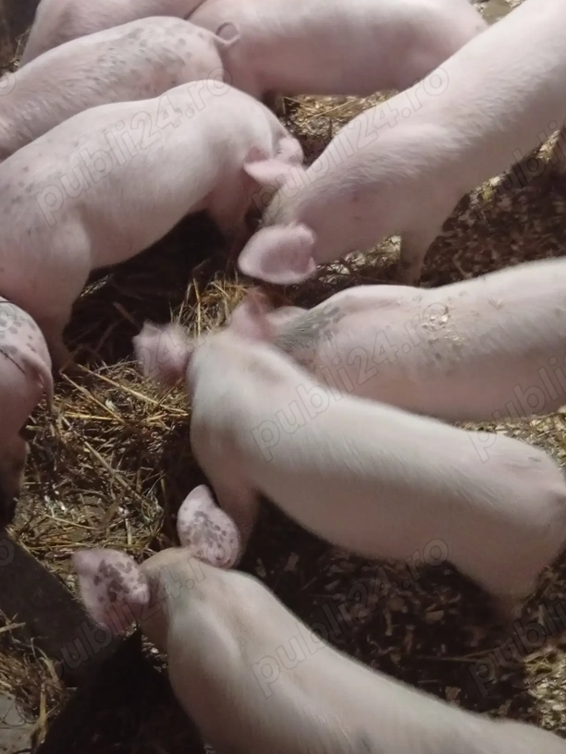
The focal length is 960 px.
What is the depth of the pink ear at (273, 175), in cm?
178.0
